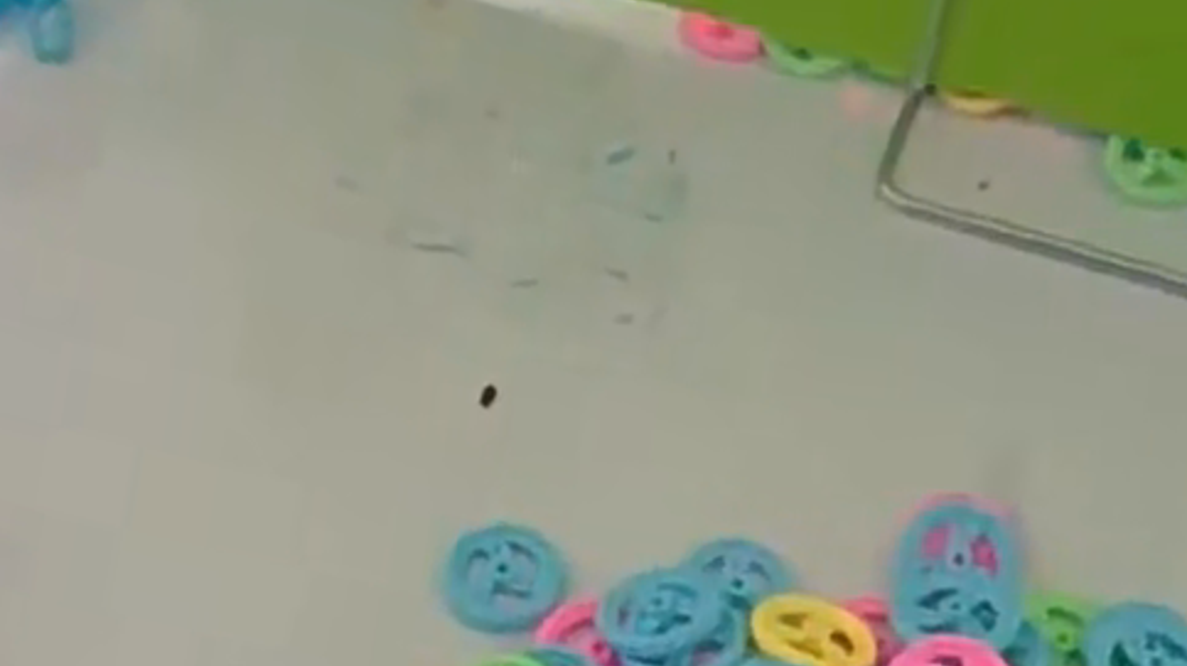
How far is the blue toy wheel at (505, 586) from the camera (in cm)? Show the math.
Endpoints: (440, 579), (571, 579)
Actual size ≈ 3.3 cm
Size in pixels = 571 - 440 = 131 px
Focal length ≈ 1600 px
Distance = focal length * actual size / size in pixels = 1600 * 3.3 / 131 = 40.3 cm
